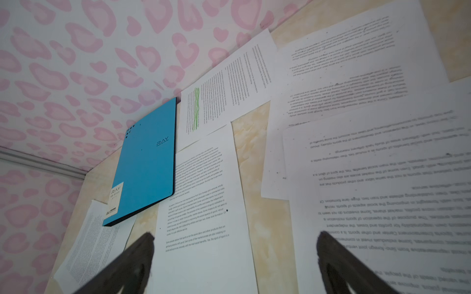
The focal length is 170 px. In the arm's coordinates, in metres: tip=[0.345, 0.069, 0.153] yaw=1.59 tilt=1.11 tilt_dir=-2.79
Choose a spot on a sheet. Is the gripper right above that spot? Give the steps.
Sheet: at (368, 60)
Where the gripper would land: (298, 246)
Gap right in the picture ≈ 0.145 m
Gap up in the picture ≈ 0.215 m
Picture right, in the arm's axes = (cos(yaw), sin(yaw)) = (cos(1.59), sin(1.59)) = (-0.019, 1.000)
Picture up, in the arm's axes = (-sin(yaw), cos(yaw)) = (-1.000, -0.019)
Move = gap right * picture right + gap up * picture up = 0.145 * (-0.019, 1.000) + 0.215 * (-1.000, -0.019) = (-0.218, 0.141) m
New position = tip + move = (0.345, 0.069) + (-0.218, 0.141) = (0.127, 0.210) m
Distance to move = sqrt((-0.218)^2 + 0.141^2) = 0.260 m
Lined up (within 0.02 m)? 0.260 >= 0.02, so no
